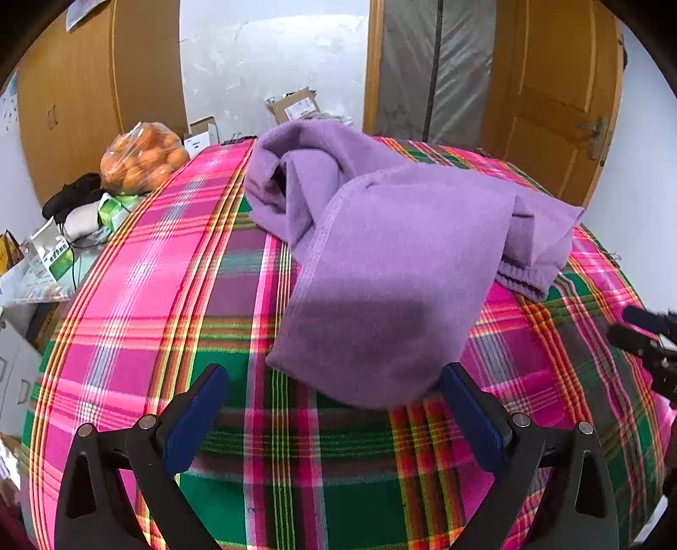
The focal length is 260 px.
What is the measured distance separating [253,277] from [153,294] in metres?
0.090

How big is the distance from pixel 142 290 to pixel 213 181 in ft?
0.692

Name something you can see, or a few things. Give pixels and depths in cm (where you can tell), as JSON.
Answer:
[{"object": "plaid-covered tabletop", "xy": [148, 305], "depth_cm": 16.9}, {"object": "purple garment", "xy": [389, 254], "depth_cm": 13.2}, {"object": "elastic cuff", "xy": [525, 288], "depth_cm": 18.1}, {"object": "wooden door", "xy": [554, 106]}]

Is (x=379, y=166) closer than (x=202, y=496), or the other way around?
(x=202, y=496)

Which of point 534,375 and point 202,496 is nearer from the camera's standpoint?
point 202,496

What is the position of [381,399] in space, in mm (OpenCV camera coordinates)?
(24, 58, 129)

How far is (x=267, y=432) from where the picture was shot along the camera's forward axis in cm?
11.8

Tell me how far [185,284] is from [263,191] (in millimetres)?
98

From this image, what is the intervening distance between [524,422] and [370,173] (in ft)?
0.642

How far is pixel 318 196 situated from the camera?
15.5 centimetres

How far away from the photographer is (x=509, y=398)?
127 millimetres

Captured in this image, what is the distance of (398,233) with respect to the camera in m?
0.137

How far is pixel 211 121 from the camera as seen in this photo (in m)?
1.037

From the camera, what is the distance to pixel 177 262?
0.670ft

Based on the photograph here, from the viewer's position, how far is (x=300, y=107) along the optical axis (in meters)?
0.959

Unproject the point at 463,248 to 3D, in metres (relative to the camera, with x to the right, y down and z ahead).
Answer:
(0.071, -0.024, 0.133)

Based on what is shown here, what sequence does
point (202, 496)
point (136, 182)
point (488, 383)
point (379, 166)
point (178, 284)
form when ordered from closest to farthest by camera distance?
point (202, 496)
point (488, 383)
point (178, 284)
point (379, 166)
point (136, 182)

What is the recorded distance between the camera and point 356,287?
0.130 metres
